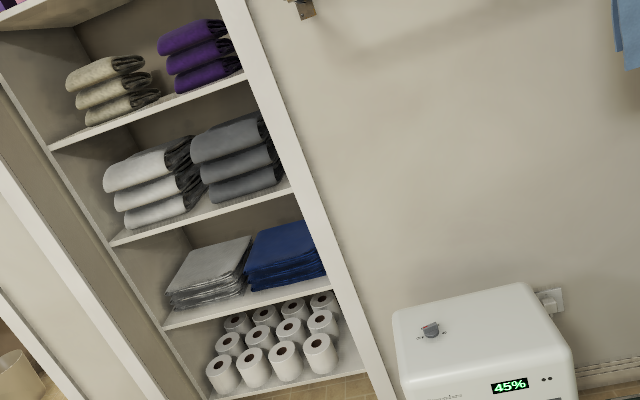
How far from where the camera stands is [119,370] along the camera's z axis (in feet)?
4.551

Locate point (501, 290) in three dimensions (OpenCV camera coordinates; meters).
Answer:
(0.427, 0.213, 0.978)

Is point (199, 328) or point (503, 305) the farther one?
point (199, 328)

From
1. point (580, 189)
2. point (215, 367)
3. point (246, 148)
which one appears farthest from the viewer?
point (215, 367)

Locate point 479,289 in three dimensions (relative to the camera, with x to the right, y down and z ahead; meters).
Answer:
(0.446, 0.250, 1.162)

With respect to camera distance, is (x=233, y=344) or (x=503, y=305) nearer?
(x=503, y=305)

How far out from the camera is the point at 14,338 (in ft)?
7.802

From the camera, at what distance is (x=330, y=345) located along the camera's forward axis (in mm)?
1519

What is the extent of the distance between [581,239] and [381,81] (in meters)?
0.668

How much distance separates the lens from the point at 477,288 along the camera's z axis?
1.161 m

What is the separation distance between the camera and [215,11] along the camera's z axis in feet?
4.638

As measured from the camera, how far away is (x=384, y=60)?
0.924m

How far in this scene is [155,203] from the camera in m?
1.339

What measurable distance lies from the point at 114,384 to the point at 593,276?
1.529 metres

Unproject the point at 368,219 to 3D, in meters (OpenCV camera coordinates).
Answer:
(0.128, 0.051, 1.092)

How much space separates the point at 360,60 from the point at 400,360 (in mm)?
667

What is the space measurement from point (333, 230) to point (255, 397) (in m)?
0.989

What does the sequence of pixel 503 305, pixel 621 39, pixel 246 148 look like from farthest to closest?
pixel 246 148, pixel 503 305, pixel 621 39

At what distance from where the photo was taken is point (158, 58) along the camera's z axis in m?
1.491

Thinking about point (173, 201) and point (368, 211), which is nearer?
point (368, 211)

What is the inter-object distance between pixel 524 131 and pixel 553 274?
16.69 inches

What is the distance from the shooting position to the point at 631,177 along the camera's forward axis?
1.000m

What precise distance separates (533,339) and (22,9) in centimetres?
141.9
